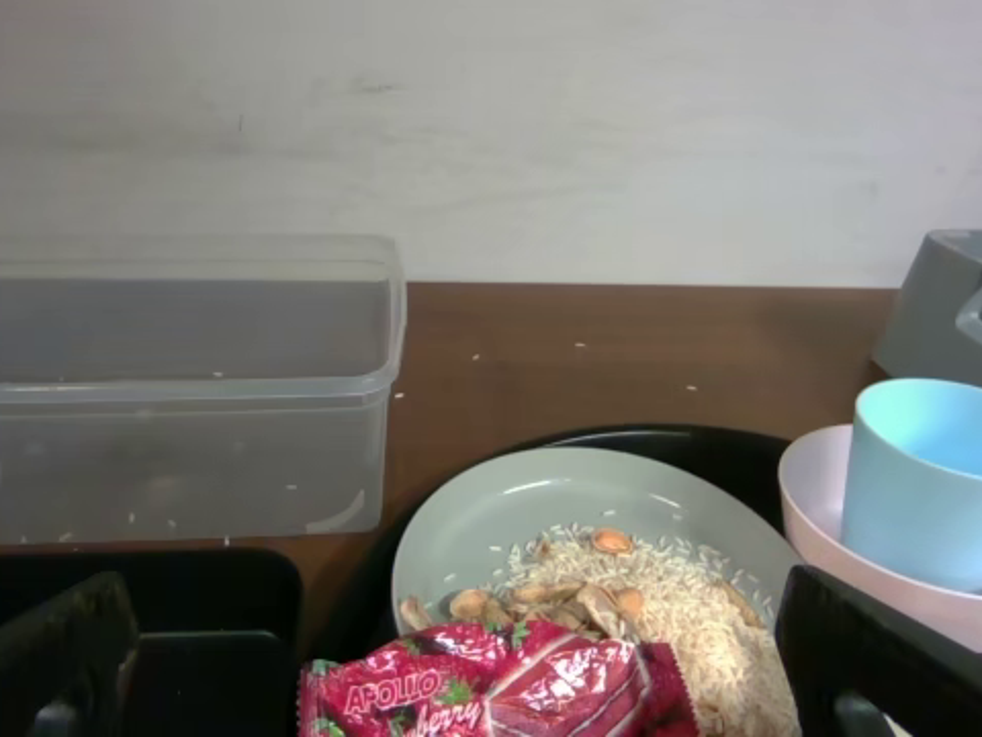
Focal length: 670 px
lateral delta fingertips to the light-blue cup near column 952, row 482
A rough figure will do. Reply in plain English.
186 mm to the right to line up with the light-blue cup near column 952, row 482.
lateral delta fingertips to the red wrapper near column 492, row 686
A rough figure will do. Reply in plain English.
11 mm to the right to line up with the red wrapper near column 492, row 686.
Would the jaws have to travel up or down in the wrist-cam image to be aimed directly at the red wrapper near column 492, row 686? Reply in plain English.
Looks like down.
how much further forward from the jaw tips to the light-blue cup near column 952, row 482
A rough figure will do. Reply in plain English.
Roughly 135 mm.
